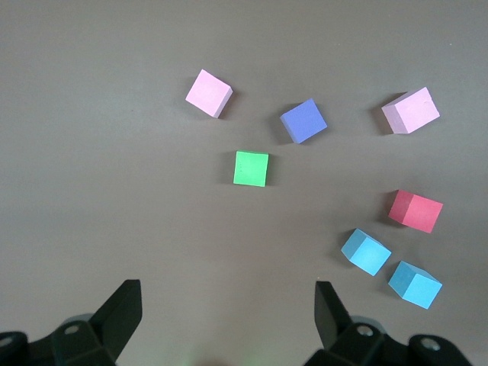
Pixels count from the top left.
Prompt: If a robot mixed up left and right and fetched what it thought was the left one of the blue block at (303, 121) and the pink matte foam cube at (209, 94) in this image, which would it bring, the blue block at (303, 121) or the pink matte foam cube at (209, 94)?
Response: The blue block.

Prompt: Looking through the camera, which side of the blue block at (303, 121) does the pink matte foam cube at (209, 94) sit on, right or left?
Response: Left.

